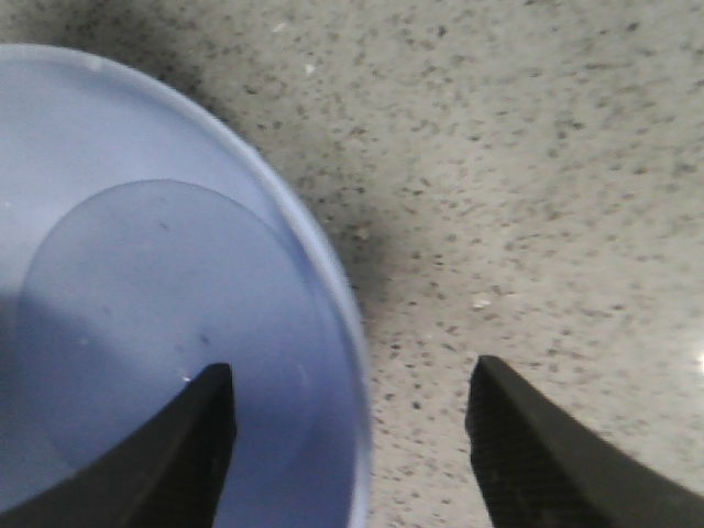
Query: How far into the scene is the light blue bowl at (x=122, y=286), counting from the camera? Tell me briefly.
Result: I'd say 180 millimetres.
Query: Check the photo: how much farther is the point at (x=271, y=84) than the point at (x=554, y=435)? Tell me briefly.
Result: By about 94 millimetres.
Query: how far is it the point at (x=531, y=198) to the light blue bowl at (x=122, y=286)
Tell me briefly.
Result: Best guess: 135 millimetres.
Query: how far away is the point at (x=619, y=64) from the point at (x=637, y=394)
Tell me briefly.
Result: It's about 96 millimetres.
Query: Calculate the distance from the point at (x=537, y=199) to the point at (x=271, y=84). Tell me briefly.
Result: 92 millimetres
Query: I want to know how far the point at (x=531, y=198) is from the camera. Tell me briefly.
Result: Estimated at 162 millimetres.
Query: What is the distance between the camera and the point at (x=537, y=199)? Tell me briefly.
Result: 162 millimetres or so.
